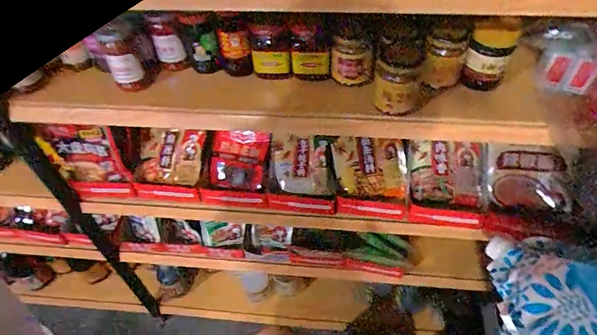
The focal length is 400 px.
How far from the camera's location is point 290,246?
1084mm

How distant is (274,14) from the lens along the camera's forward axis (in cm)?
53.9

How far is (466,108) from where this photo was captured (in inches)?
30.07

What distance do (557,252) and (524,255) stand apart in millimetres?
42

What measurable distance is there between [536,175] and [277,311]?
95.1 cm

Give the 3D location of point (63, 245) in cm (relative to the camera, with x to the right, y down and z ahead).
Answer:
(-68.3, 22.7, 117.0)

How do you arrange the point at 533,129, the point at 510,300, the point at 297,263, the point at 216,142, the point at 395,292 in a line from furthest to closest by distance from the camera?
the point at 395,292
the point at 297,263
the point at 216,142
the point at 533,129
the point at 510,300

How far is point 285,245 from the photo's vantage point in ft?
3.615

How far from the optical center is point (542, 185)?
0.823m

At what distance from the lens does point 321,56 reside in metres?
0.679

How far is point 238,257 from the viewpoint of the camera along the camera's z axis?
1.124 meters

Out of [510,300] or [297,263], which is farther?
[297,263]

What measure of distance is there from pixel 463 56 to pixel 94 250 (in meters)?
1.085

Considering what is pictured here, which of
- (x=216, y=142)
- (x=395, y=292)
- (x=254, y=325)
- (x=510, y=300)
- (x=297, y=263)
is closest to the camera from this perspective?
(x=510, y=300)

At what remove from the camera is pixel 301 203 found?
905mm

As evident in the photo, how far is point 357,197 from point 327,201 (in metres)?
0.071

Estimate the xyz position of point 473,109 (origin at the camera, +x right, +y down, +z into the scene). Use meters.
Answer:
(0.333, -0.110, 0.767)

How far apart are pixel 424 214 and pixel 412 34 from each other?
17.42 inches

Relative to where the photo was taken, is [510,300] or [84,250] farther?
[84,250]

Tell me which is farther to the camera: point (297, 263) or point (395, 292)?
point (395, 292)

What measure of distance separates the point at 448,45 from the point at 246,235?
0.729 m

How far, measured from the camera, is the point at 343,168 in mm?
895

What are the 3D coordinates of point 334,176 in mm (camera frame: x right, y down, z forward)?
(81, 19, 898)
